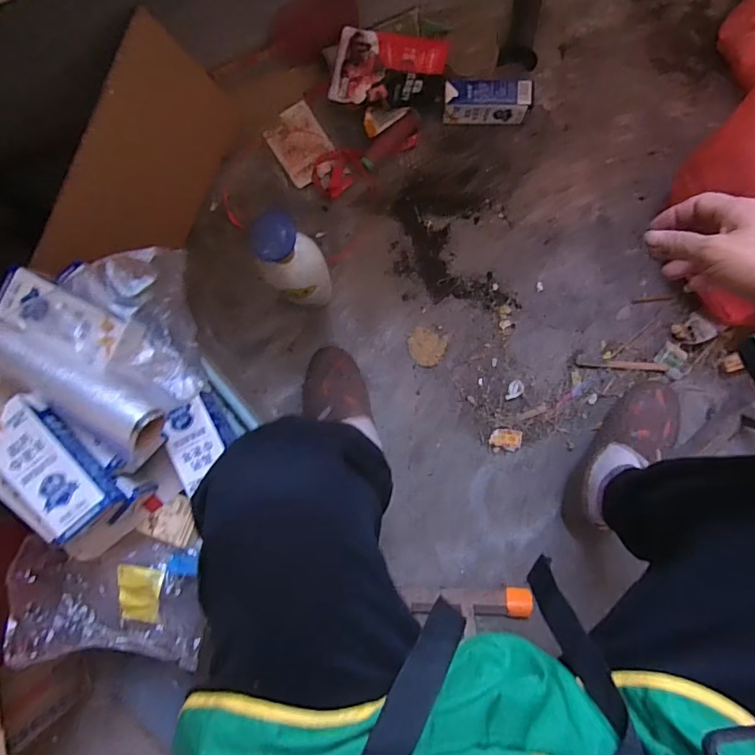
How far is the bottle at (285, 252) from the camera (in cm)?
63.5
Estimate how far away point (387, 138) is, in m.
0.74
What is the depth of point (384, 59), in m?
0.72
